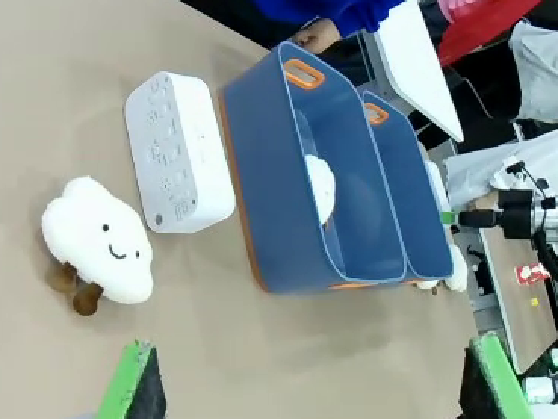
Relative to the camera, point 2,285 sits at a depth of 34.2 cm.
Between point 27,389 and point 114,99, the one that lies farther from the camera is point 114,99.
Point 492,18 lies at a distance from point 2,285 of about 251.4 cm.
The Euclidean distance from point 65,135 to point 114,99 measures 7.5 cm.
In terms of distance to the camera, between point 492,18 and point 393,223 the larger belongs to point 492,18.
The camera's distance to point 65,135 comes out to 43.0 cm.
